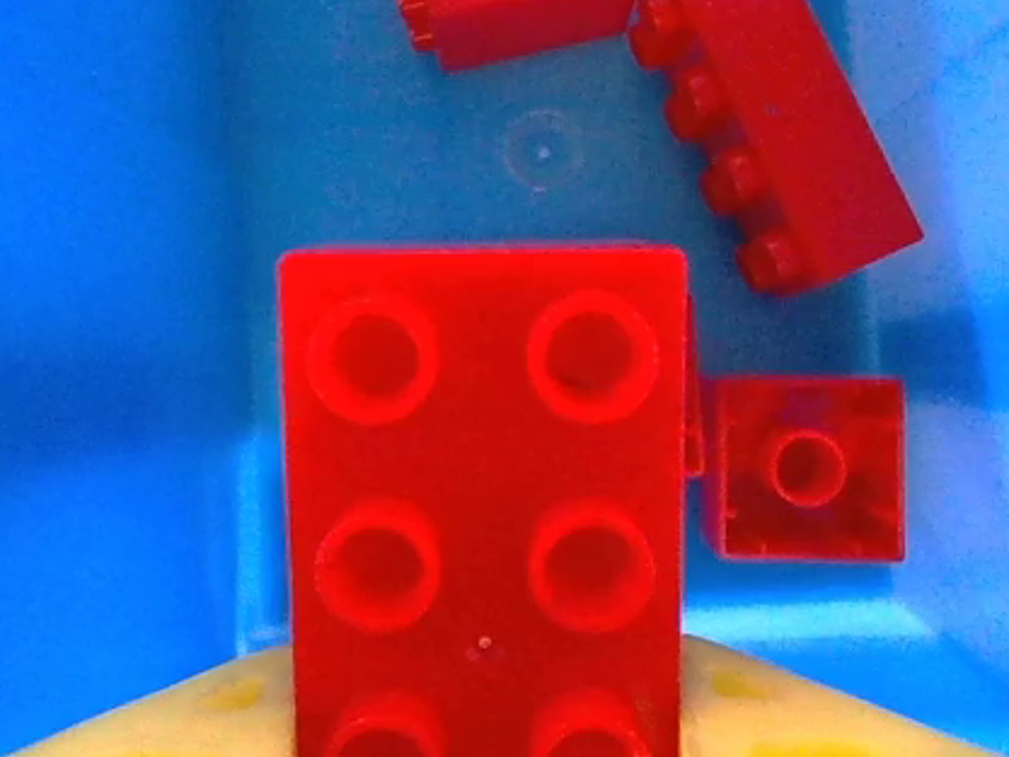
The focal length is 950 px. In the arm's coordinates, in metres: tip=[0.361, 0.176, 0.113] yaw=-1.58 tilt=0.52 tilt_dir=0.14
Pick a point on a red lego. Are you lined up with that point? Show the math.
Red lego: at (485, 564)
Going straight down, the gripper lands at: (484, 692)
Error right in the picture ≈ 0.002 m
Error up in the picture ≈ 0.016 m
Picture right, in the arm's axes = (cos(yaw), sin(yaw)) = (cos(-1.58), sin(-1.58)) = (-0.009, -1.000)
Picture up, in the arm's axes = (-sin(yaw), cos(yaw)) = (1.000, -0.009)
Move = error right · picture right + error up · picture up = 0.002 · (-0.009, -1.000) + 0.016 · (1.000, -0.009) = (0.016, -0.002) m
New position = tip + move = (0.361, 0.176) + (0.016, -0.002) = (0.377, 0.174) m
Length of the move = √(0.016² + (-0.002)²) = 0.016 m
Lined up (within 0.02 m)? 0.016 < 0.02, so yes
